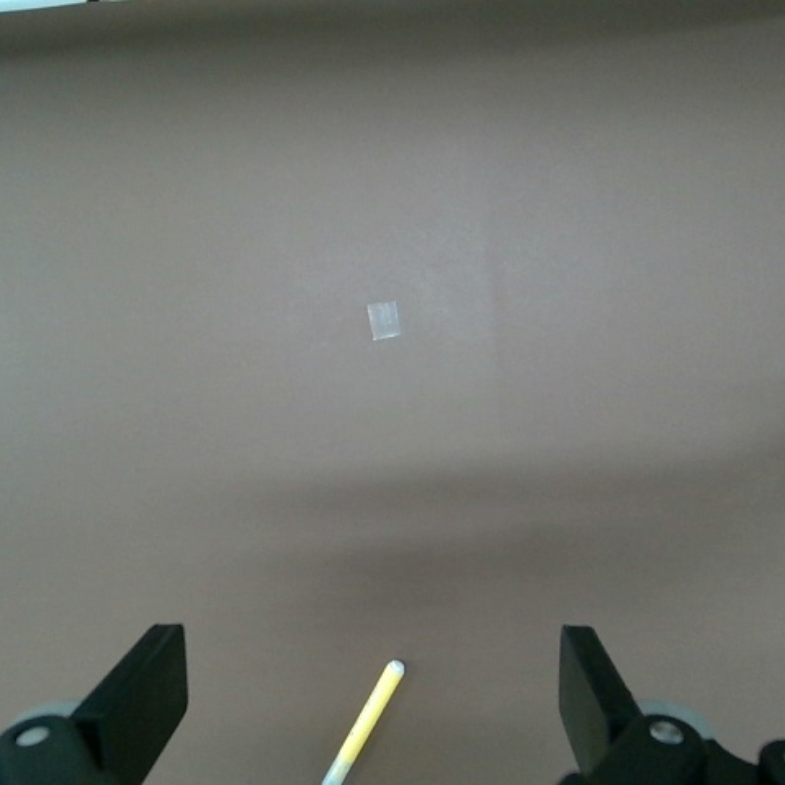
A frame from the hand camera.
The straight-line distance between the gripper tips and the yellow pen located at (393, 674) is 42 cm.
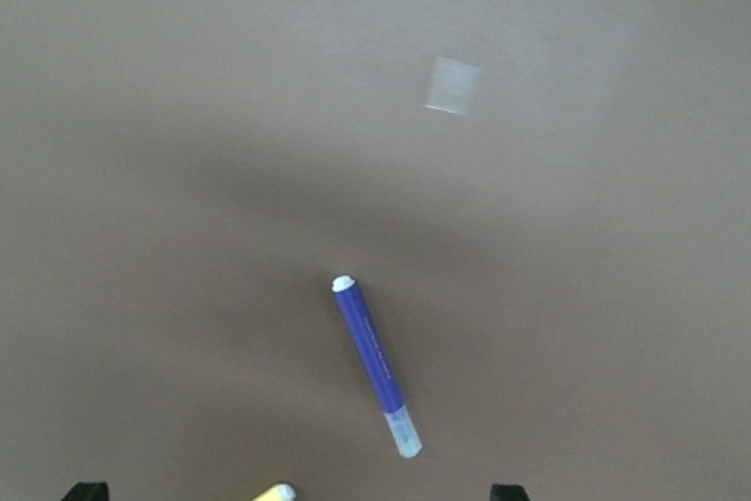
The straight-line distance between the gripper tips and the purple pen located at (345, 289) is 25 cm.
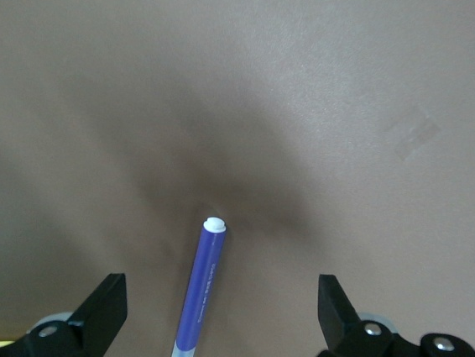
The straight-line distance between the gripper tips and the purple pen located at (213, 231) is 5 cm.
